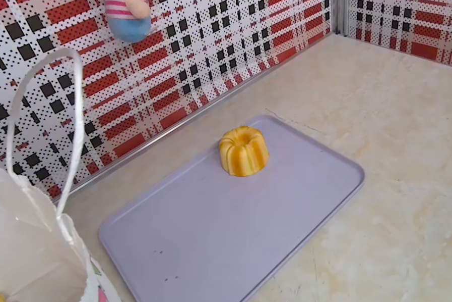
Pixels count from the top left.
(1) Longest side of the lavender tray — how long?
Solution: about 38.0 centimetres
(2) Find the distance between the lavender tray and the camera.
Solution: about 51.3 centimetres
